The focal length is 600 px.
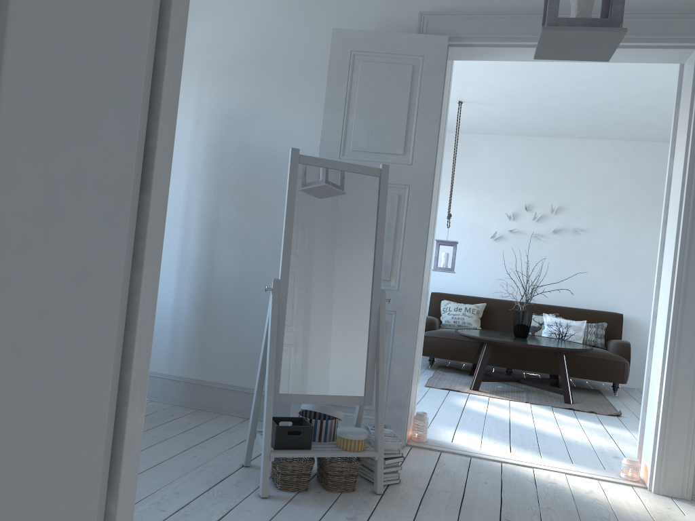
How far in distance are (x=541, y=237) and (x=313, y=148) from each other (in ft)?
14.0

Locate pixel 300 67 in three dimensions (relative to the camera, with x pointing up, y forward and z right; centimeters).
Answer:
(126, 371, -29)

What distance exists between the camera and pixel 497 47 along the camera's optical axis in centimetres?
340

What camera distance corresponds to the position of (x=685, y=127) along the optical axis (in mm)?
3184

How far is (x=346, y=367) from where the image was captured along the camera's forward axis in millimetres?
2758

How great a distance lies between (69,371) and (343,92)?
301cm

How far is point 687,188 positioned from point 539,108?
3.22m

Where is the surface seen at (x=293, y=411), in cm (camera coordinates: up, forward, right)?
(-80, 346, -31)

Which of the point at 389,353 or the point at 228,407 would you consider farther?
the point at 228,407

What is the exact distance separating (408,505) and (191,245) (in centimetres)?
216

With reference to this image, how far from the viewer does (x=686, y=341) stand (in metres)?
3.07

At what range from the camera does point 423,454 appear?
3337mm

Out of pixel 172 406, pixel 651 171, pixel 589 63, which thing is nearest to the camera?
pixel 172 406

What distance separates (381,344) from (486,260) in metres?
4.76

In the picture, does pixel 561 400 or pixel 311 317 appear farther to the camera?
pixel 561 400

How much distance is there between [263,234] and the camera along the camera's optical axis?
374 cm

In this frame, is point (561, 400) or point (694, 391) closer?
point (694, 391)

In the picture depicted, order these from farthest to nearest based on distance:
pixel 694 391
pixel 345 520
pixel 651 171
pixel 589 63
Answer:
1. pixel 651 171
2. pixel 589 63
3. pixel 694 391
4. pixel 345 520

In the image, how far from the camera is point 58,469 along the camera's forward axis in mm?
679

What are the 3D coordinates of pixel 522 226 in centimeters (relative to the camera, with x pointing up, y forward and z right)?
(53, 718, 208)

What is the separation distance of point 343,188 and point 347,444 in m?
1.16

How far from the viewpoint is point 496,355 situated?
20.5 feet

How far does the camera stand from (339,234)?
9.13 ft
